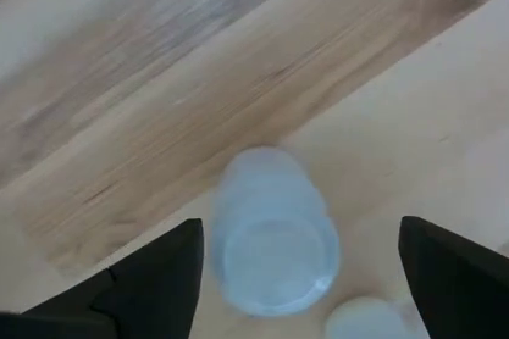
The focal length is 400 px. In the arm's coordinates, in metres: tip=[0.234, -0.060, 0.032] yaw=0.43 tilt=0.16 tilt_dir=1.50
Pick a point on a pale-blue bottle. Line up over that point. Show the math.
Pale-blue bottle: pixel (274, 250)
Where the gripper would land: (301, 236)
Offset right in the picture ≈ -0.010 m
Offset up in the picture ≈ 0.007 m (as if seen from straight overhead; perspective puts the point's pixel below the landing spot)
Picture right, in the arm's axes = (cos(yaw), sin(yaw)) = (cos(0.43), sin(0.43)) = (0.909, 0.417)
Picture up, in the arm's axes = (-sin(yaw), cos(yaw)) = (-0.417, 0.909)
Move = offset right × picture right + offset up × picture up = -0.010 × (0.909, 0.417) + 0.007 × (-0.417, 0.909) = (-0.012, 0.002) m
Goal = tip + move = (0.234, -0.060) + (-0.012, 0.002) = (0.222, -0.058) m
Length of the move = √((-0.012)² + 0.002²) = 0.012 m
Lined up already (within 0.02 m)? 0.012 < 0.02, so yes
